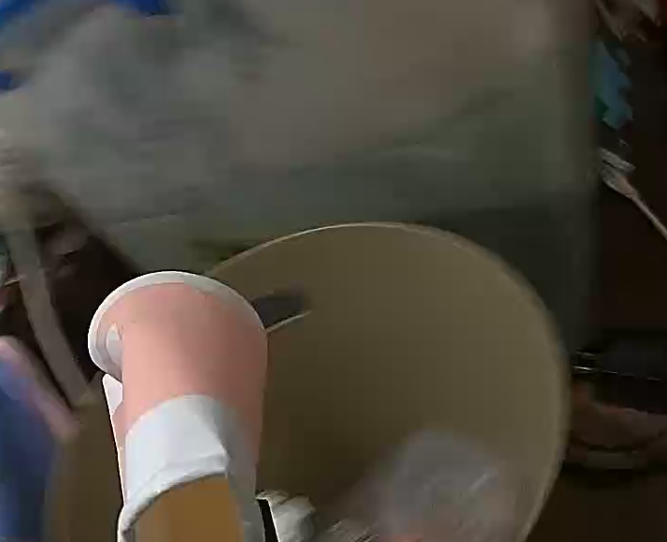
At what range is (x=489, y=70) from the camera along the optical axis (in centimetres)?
25.1

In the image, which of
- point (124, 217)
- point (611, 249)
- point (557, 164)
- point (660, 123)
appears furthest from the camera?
point (660, 123)

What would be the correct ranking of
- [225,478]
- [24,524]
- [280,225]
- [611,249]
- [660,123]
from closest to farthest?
[225,478], [24,524], [280,225], [611,249], [660,123]

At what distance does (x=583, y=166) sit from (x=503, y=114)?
78 mm

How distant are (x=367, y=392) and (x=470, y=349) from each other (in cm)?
7.7

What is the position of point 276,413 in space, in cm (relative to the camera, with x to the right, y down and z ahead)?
(-3.1, 8.0, 31.7)

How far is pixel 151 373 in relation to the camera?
97 millimetres

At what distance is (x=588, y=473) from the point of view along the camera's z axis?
357 mm

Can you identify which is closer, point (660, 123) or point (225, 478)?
point (225, 478)

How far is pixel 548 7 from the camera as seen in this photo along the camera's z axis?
0.234 metres

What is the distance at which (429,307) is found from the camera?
26.6cm

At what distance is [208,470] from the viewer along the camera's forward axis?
3.00 inches

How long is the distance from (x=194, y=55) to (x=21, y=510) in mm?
240

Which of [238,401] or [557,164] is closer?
[238,401]

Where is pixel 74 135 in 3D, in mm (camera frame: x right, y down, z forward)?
(-169, -99, 358)

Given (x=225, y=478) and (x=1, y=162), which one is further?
(x=1, y=162)

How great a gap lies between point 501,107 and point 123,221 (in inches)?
11.78

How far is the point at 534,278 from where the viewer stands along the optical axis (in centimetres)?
35.0

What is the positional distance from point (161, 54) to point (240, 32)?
0.170ft

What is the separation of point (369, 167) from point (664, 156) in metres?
0.424

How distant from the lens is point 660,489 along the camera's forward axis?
328 mm

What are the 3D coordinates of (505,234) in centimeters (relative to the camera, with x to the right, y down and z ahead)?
(10.0, -2.4, 32.3)

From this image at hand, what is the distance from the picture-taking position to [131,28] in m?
0.271
